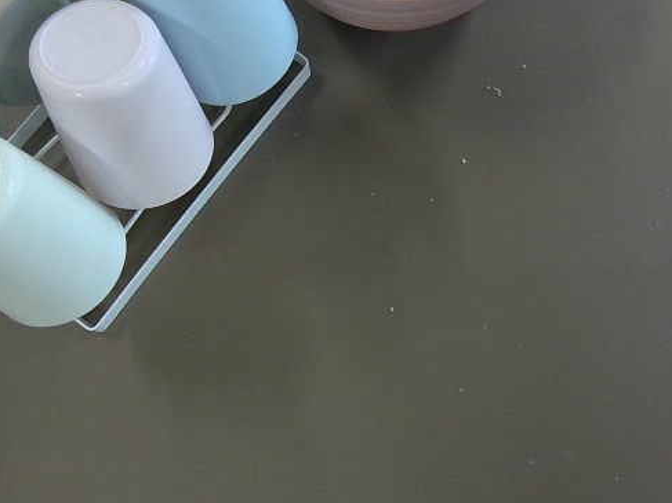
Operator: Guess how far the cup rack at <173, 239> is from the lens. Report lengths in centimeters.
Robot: Approximately 42.6 centimeters.
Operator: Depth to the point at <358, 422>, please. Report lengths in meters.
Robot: It's roughly 0.398 meters from the lens.
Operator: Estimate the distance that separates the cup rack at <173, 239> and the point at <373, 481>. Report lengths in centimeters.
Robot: I get 20.1 centimeters.
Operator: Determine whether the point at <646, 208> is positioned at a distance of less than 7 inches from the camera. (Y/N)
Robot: N
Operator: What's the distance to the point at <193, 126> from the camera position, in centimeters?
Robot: Around 32.9 centimeters.
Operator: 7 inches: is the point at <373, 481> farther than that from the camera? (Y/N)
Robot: Y
